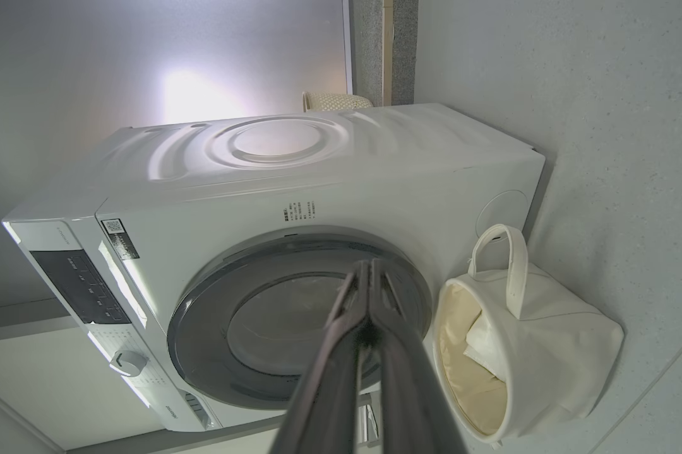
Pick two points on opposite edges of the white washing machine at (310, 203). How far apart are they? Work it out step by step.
True size ≈ 91.8 cm
Endpoints: (103, 355), (444, 106)
Size in the image = √((444 - 103)² + (355 - 106)²) = 422 px
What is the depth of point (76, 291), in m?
0.458
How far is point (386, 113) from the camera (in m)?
0.807
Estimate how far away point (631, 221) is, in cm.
45.0
